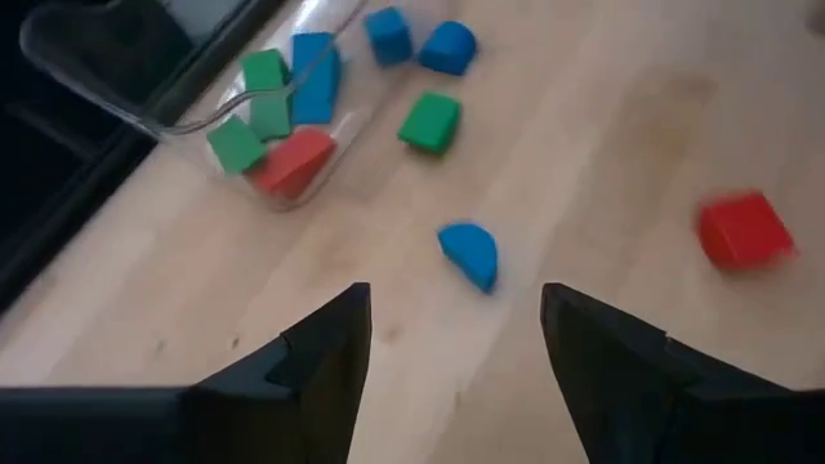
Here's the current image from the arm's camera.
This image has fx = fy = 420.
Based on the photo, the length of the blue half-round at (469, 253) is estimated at 0.04 m.
